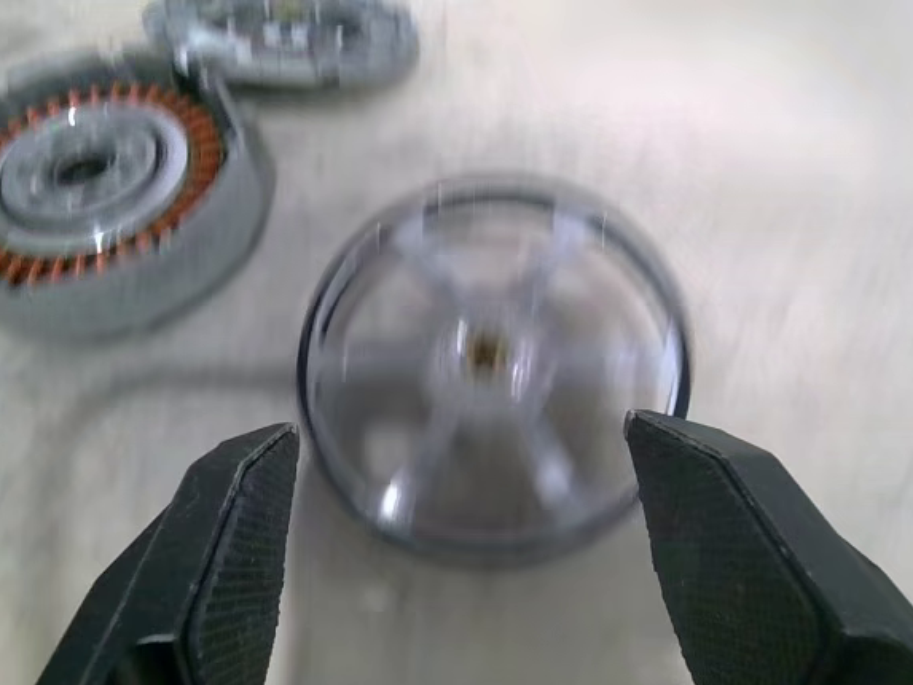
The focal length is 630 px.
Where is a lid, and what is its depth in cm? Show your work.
Location: (488, 330)
Opposite edges: (300, 368), (687, 368)
Size in pixels = 687 - 300 = 387 px
Actual size ~ 9.0 cm
Distance = focal length * actual size / size in pixels = 630 * 9.0 / 387 = 14.7 cm
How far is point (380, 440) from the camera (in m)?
0.14
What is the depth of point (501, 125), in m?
0.20
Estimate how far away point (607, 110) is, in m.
0.20
